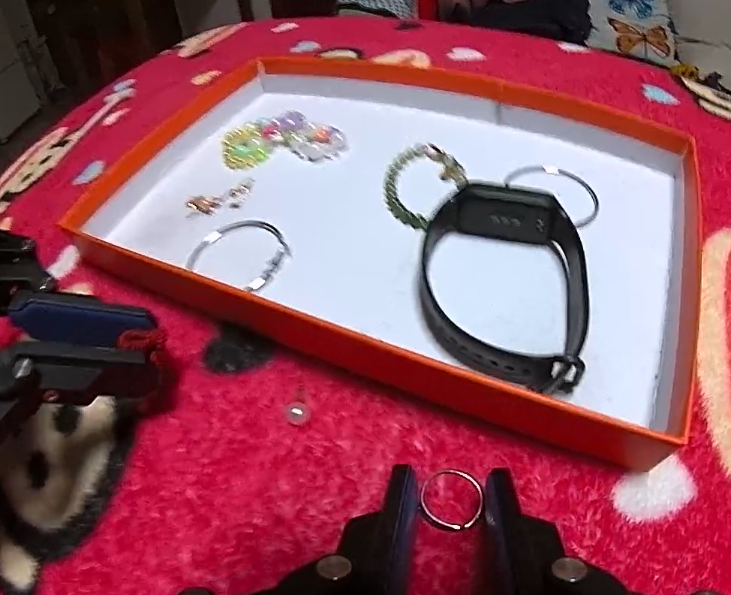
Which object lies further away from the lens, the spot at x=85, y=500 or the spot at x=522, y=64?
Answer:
the spot at x=522, y=64
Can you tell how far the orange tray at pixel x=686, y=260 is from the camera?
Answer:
~6.3 inches
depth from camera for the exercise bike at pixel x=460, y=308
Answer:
not visible
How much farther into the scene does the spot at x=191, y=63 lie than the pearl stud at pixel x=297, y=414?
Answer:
~12.1 inches
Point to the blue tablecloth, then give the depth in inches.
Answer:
no blue tablecloth in this image
